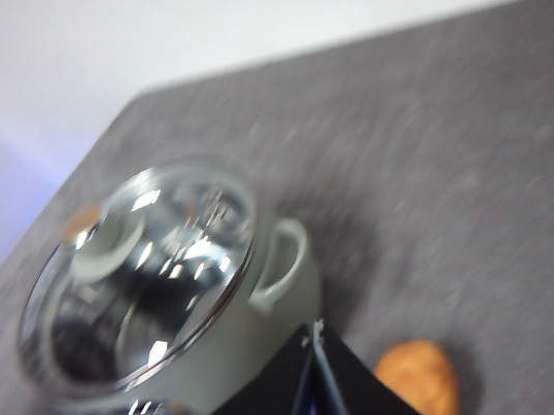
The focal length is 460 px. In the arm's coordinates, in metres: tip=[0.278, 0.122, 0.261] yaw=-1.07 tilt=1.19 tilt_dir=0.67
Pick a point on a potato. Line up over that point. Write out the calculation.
Potato: pixel (419, 380)
Where the gripper would land: below the picture
Error right in the picture ≈ 0.000 m
Error up in the picture ≈ 0.084 m
Picture right, in the arm's axes = (cos(yaw), sin(yaw)) = (cos(-1.07), sin(-1.07)) = (0.480, -0.877)
Picture up, in the arm's axes = (-sin(yaw), cos(yaw)) = (0.877, 0.480)
Move = error right * picture right + error up * picture up = 0.000 * (0.480, -0.877) + 0.084 * (0.877, 0.480) = (0.074, 0.040) m
New position = tip + move = (0.278, 0.122) + (0.074, 0.040) = (0.352, 0.162) m
Distance to move = sqrt(0.074^2 + 0.040^2) = 0.084 m
Lined up to begin with (within 0.02 m)? 0.084 >= 0.02, so no
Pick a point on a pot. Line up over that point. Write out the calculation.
Pot: pixel (239, 330)
Where the gripper would land: below the picture
Error right in the picture ≈ -0.111 m
Error up in the picture ≈ 0.116 m
Picture right, in the arm's axes = (cos(yaw), sin(yaw)) = (cos(-1.07), sin(-1.07)) = (0.480, -0.877)
Picture up, in the arm's axes = (-sin(yaw), cos(yaw)) = (0.877, 0.480)
Move = error right * picture right + error up * picture up = -0.111 * (0.480, -0.877) + 0.116 * (0.877, 0.480) = (0.048, 0.153) m
New position = tip + move = (0.278, 0.122) + (0.048, 0.153) = (0.326, 0.275) m
Distance to move = sqrt(0.048^2 + 0.153^2) = 0.160 m
Lined up to begin with (within 0.02 m)? 0.160 >= 0.02, so no
